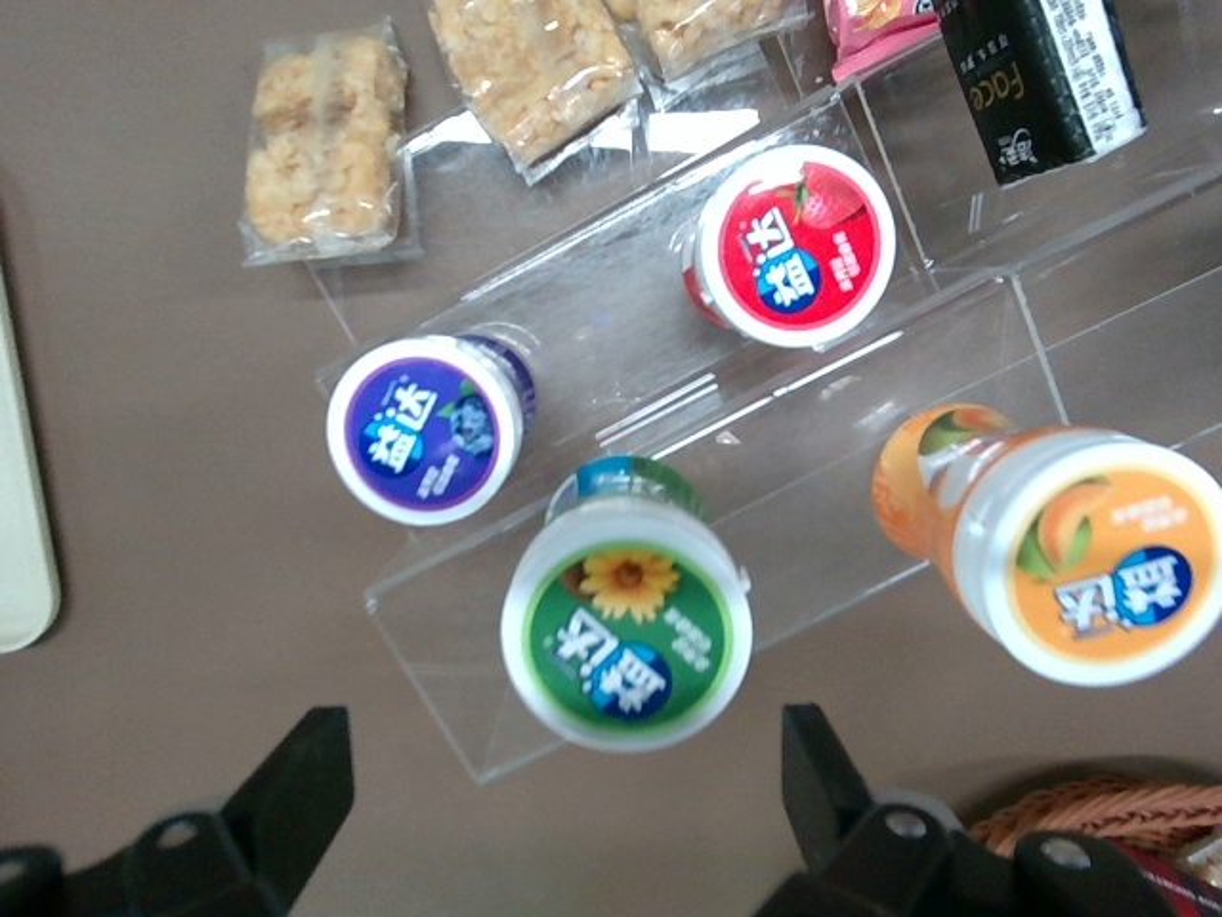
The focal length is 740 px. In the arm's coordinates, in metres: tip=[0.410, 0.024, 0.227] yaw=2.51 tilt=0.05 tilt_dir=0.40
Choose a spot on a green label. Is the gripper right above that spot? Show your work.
Green label: pixel (631, 640)
Going straight down, the gripper lands at: (575, 698)
Gap right in the image ≈ 0.012 m
Gap up in the image ≈ 0.014 m
Image right, in the arm's axes = (cos(yaw), sin(yaw)) = (cos(2.51), sin(2.51)) = (-0.807, 0.590)
Image up, in the arm's axes = (-sin(yaw), cos(yaw)) = (-0.590, -0.807)
Move = gap right · image right + gap up · image up = 0.012 · (-0.807, 0.590) + 0.014 · (-0.590, -0.807) = (-0.018, -0.004) m
Goal = tip + move = (0.410, 0.024) + (-0.018, -0.004) = (0.392, 0.020) m
Length of the move = √((-0.018)² + (-0.004)²) = 0.018 m
Lined up (within 0.02 m)? 0.018 < 0.02, so yes
